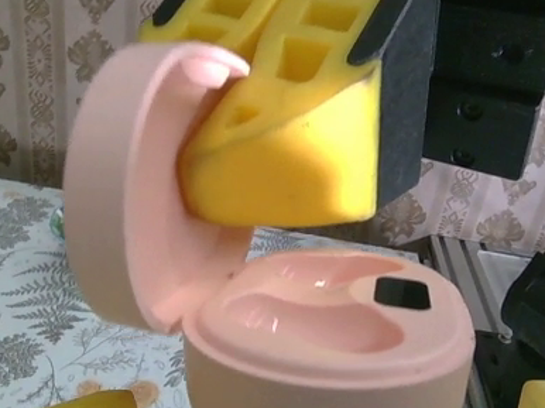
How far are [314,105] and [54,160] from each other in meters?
0.75

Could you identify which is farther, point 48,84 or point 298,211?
point 48,84

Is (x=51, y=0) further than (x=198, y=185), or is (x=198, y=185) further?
(x=51, y=0)

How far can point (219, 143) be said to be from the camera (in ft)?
0.30

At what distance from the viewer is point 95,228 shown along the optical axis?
76mm

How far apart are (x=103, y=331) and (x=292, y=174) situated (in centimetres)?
45.0

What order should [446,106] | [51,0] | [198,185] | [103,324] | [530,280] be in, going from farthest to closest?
[51,0] → [103,324] → [530,280] → [446,106] → [198,185]

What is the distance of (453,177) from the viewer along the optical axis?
0.71 metres

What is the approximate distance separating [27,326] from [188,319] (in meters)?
0.46

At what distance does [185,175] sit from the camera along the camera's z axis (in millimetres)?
93

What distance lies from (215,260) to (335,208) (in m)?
0.02

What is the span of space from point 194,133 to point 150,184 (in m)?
0.01

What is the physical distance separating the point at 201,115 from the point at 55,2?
0.68 m

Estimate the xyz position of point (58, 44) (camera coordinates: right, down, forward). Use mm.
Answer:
(-263, -197, 703)

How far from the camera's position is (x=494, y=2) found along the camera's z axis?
13.2 centimetres

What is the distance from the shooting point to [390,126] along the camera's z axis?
0.10 metres

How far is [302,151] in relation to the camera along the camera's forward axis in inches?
3.68

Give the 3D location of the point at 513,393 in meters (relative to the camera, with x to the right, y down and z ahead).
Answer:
(0.206, 0.162, 0.452)

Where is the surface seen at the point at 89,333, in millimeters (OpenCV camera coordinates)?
(-161, 115, 498)

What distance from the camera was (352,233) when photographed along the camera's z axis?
2.505 ft

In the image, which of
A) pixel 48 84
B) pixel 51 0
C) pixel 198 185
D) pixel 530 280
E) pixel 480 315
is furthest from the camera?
pixel 48 84

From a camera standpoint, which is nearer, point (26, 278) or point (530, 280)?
point (530, 280)

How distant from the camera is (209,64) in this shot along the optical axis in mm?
91
